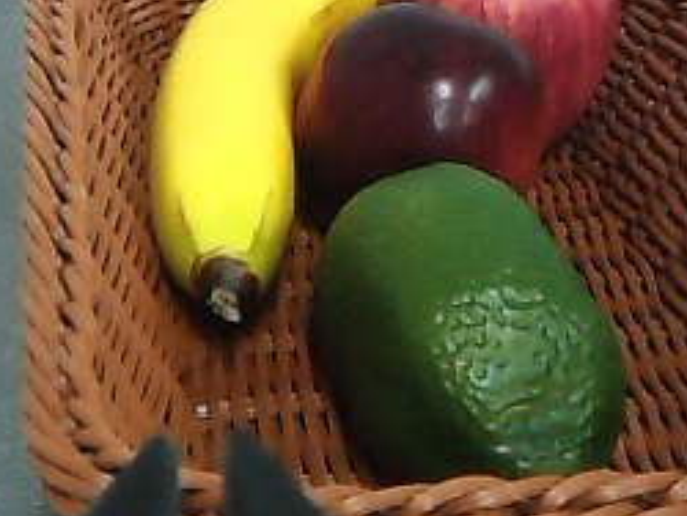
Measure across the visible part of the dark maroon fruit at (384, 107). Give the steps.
Actual size ≈ 6.1 cm
Endpoints: (301, 125), (538, 75)
Size in pixels = √((538 − 301)² + (125 − 75)²) = 242 px
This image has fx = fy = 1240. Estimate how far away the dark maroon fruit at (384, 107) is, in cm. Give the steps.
Distance from the camera = focal length × actual size ÷ size in pixels = 1240 × 6.1 ÷ 242 = 31.3 cm
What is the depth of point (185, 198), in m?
0.29
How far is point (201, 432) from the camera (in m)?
0.28
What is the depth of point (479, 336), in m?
0.24
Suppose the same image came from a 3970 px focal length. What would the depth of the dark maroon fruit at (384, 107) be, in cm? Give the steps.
Distance from the camera = focal length × actual size ÷ size in pixels = 3970 × 6.1 ÷ 242 = 100.1 cm
